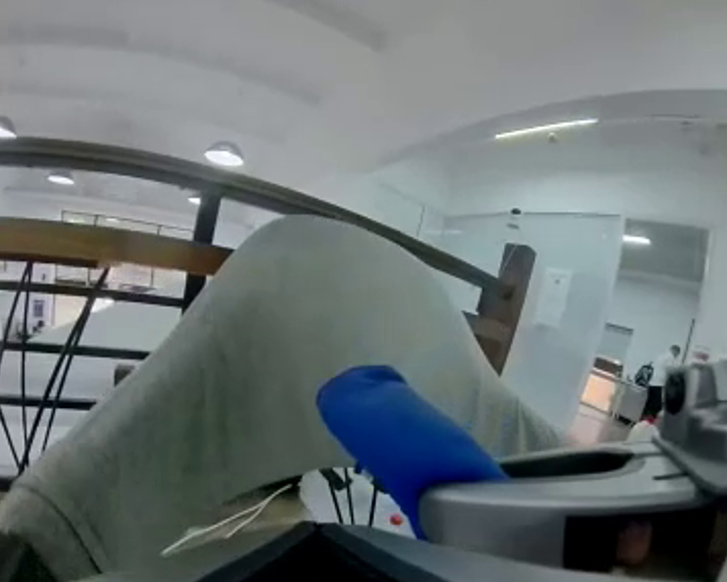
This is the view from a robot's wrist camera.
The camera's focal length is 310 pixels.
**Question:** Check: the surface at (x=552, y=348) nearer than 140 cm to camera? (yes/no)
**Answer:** no

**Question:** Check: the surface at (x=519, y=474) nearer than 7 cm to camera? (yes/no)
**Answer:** no

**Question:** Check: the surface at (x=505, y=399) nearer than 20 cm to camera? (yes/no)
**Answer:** no

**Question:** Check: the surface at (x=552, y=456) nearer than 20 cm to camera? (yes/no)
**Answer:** yes

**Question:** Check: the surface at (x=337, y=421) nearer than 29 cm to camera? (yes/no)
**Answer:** yes

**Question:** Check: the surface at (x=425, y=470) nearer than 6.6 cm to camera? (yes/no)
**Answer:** no

